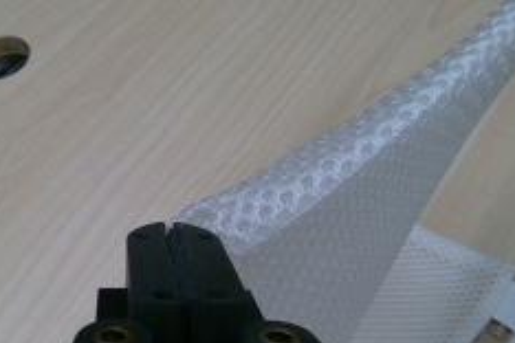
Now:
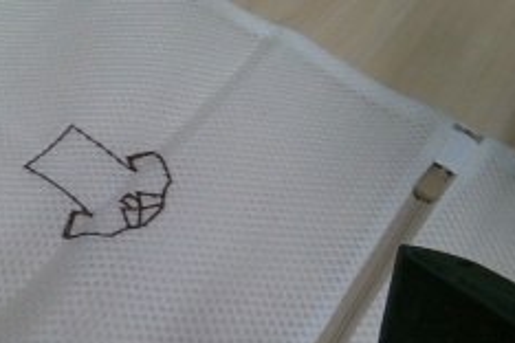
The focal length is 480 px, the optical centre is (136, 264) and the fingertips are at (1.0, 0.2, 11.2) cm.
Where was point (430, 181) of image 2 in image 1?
[486, 342]
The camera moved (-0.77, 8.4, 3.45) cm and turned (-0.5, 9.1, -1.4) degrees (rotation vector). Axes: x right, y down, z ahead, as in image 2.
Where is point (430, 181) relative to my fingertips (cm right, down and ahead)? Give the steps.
In image 1: (486, 342)
Lens distortion: small
With the camera's turn undone = (486, 342) rotated by (0.5, -9.1, 1.4) degrees = (378, 338)
Disparity in y = 338 - 181 = 157 px
Pixels from centre = 338 - 264 = 74 px
Depth = (focal length * move down - pixels from centre * move ahead) / disparity = (480 * 8.4 - 74 * 3.45) / 157 = (4032 - 255.3) / 157 = 3776.7 / 157 = 24.1 cm
Right of the camera = (x - centre x) * depth / focal length = (430 - 136) * 24.1 / 480 = 14.8 cm
Down from the camera = (y - centre y) * depth / focal length = (181 - 264) * 24.1 / 480 = -4.2 cm
Offset = (right, down, depth) - fingertips = (14.8, -4.2, 24.1) - (1.0, 0.2, 11.2) = (13.8, -4.4, 12.9) cm
Is that point where the fingertips would close? no
